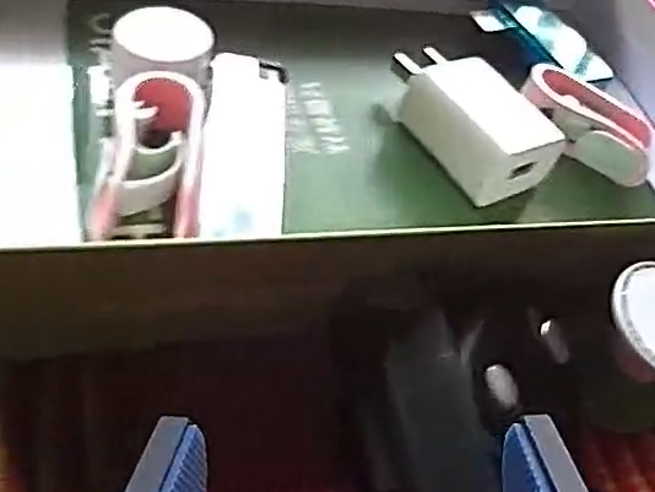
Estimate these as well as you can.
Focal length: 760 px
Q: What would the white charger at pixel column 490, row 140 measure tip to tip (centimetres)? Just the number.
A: 5.8
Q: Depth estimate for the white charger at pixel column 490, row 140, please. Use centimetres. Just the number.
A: 20.4
